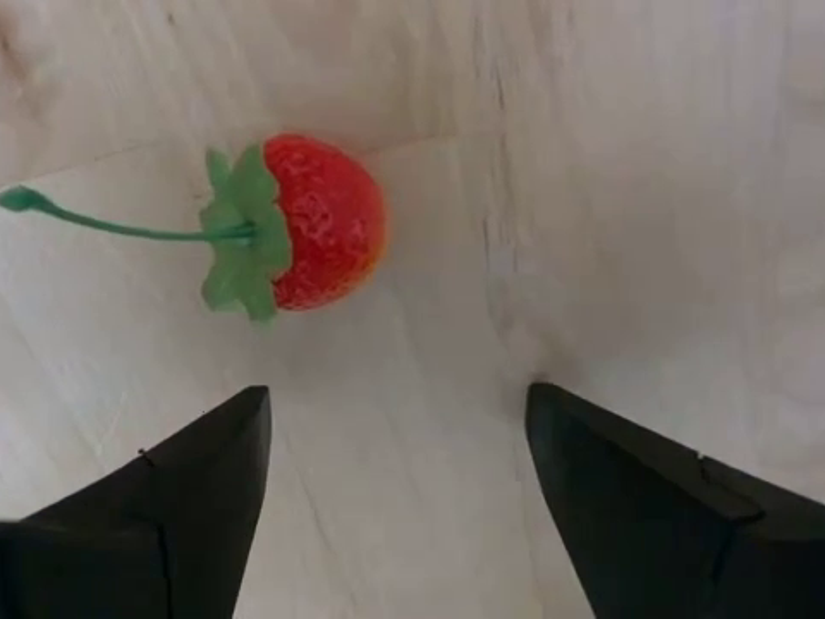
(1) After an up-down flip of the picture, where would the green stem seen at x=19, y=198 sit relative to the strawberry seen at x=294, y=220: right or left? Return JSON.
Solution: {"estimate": "left"}
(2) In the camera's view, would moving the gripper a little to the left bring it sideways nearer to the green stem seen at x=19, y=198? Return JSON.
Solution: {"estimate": "yes"}
